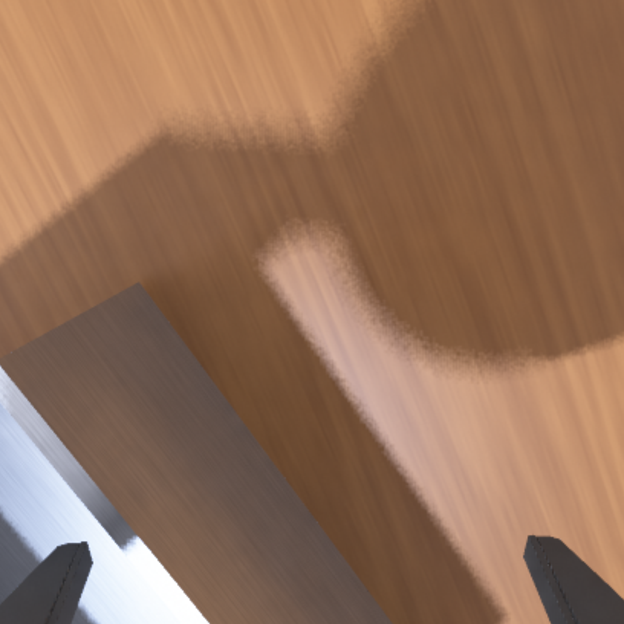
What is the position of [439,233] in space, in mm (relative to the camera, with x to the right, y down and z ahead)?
(31, -19, 143)

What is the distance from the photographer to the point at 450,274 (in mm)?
145

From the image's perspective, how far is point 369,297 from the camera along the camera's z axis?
5.86 inches

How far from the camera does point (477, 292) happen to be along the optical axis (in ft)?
0.478

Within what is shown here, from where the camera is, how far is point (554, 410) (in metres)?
0.152

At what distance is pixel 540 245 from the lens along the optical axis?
0.141 m

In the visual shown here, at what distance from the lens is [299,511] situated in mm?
161

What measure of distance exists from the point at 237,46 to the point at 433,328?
83mm

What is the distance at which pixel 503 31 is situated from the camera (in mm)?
130

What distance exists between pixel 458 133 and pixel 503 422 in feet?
0.245

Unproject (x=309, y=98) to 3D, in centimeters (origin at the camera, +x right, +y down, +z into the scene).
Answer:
(-0.1, -5.0, 13.8)

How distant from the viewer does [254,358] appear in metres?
0.156

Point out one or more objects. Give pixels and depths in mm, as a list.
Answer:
- bin (172, 523): 111 mm
